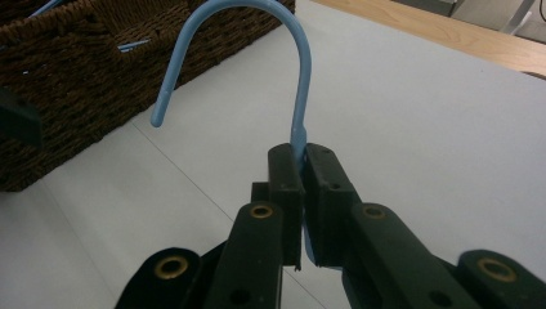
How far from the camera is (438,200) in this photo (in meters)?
0.209

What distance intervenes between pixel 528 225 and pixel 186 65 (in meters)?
0.324

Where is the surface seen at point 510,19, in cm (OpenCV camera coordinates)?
(116.4, -65.5, 136.1)

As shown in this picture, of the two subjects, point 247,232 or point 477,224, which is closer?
point 247,232

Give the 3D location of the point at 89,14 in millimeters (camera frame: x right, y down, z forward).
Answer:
(-136, -104, 207)

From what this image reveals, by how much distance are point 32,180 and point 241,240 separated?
27.8cm

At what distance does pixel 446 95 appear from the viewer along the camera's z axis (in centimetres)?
26.9

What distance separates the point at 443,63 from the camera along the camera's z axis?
295 mm

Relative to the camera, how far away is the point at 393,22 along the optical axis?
0.382 meters

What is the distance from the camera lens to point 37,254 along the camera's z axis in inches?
8.31

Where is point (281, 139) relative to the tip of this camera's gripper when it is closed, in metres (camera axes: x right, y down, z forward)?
(-0.001, -0.020, 0.144)

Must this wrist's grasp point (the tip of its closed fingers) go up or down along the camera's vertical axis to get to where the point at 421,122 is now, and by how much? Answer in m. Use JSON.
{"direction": "up", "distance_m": 0.035}

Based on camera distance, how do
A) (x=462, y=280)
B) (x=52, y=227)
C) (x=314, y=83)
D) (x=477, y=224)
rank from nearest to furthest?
(x=462, y=280) → (x=477, y=224) → (x=52, y=227) → (x=314, y=83)

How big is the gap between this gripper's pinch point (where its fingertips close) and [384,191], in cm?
13.2

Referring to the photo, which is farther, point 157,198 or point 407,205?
point 157,198

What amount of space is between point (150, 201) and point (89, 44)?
133 millimetres

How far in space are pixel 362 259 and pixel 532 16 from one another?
203.4 cm

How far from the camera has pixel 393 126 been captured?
253 millimetres

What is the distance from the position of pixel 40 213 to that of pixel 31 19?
15.0 centimetres

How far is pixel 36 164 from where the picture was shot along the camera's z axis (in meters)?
0.243

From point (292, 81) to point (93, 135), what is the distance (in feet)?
0.670

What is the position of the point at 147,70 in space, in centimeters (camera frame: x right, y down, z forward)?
(-12.2, -8.2, 27.3)

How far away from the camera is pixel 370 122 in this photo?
258mm

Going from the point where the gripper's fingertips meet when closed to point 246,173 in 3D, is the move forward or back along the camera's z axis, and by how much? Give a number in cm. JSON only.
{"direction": "forward", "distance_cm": 12.6}

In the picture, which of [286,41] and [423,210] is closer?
[423,210]

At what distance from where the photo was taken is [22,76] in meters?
0.203

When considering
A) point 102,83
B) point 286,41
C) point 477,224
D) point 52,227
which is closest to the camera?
point 477,224
